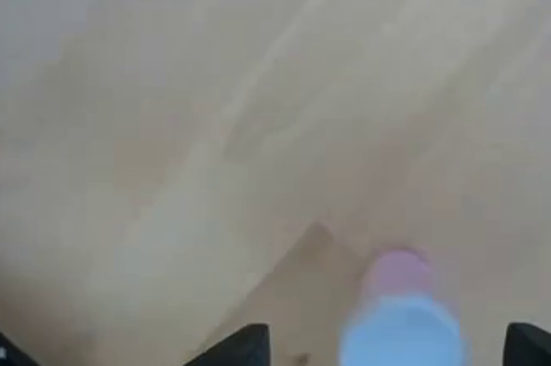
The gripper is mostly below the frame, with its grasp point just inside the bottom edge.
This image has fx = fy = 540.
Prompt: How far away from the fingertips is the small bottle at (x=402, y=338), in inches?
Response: 0.2 inches.

